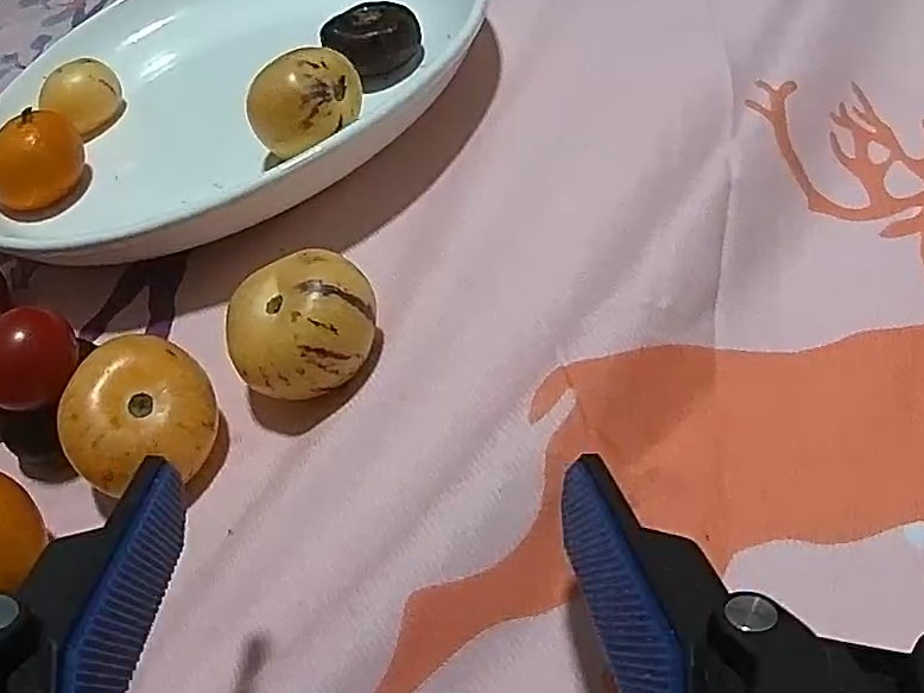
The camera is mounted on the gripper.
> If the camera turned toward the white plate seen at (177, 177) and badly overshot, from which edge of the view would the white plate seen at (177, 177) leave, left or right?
right
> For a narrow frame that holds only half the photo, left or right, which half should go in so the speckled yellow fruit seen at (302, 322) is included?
left
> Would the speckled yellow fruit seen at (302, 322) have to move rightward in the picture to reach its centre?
yes
